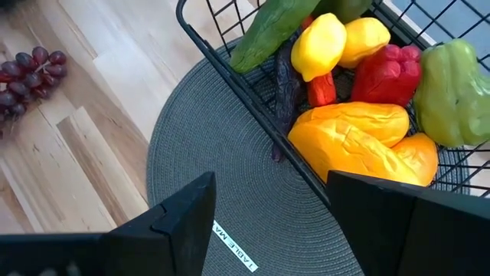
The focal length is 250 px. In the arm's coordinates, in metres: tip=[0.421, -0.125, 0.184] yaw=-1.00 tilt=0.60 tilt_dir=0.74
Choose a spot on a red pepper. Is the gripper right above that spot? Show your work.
Red pepper: at (388, 71)
Where the gripper would land: (277, 191)
Error right in the image: about 0.110 m
Error up in the image: about 0.110 m
Image right, in the arm's axes = (cos(yaw), sin(yaw)) = (cos(-1.00), sin(-1.00)) = (0.540, -0.841)
Image up, in the arm's axes = (-sin(yaw), cos(yaw)) = (0.841, 0.540)
Move = error right * image right + error up * image up = 0.110 * (0.540, -0.841) + 0.110 * (0.841, 0.540) = (0.152, -0.033) m
Goal = tip + move = (0.421, -0.125) + (0.152, -0.033) = (0.573, -0.158) m
Distance to move = sqrt(0.152^2 + (-0.033)^2) = 0.156 m
Lined up (within 0.02 m)? 0.156 >= 0.02, so no
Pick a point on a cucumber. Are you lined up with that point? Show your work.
Cucumber: at (281, 14)
Where the gripper would land: (277, 191)
Error right in the image: about 0.009 m
Error up in the image: about 0.171 m
Image right, in the arm's axes = (cos(yaw), sin(yaw)) = (cos(-1.00), sin(-1.00)) = (0.540, -0.841)
Image up, in the arm's axes = (-sin(yaw), cos(yaw)) = (0.841, 0.540)
Move = error right * image right + error up * image up = 0.009 * (0.540, -0.841) + 0.171 * (0.841, 0.540) = (0.149, 0.085) m
Goal = tip + move = (0.421, -0.125) + (0.149, 0.085) = (0.570, -0.040) m
Distance to move = sqrt(0.149^2 + 0.085^2) = 0.172 m
Lined up (within 0.02 m)? 0.172 >= 0.02, so no
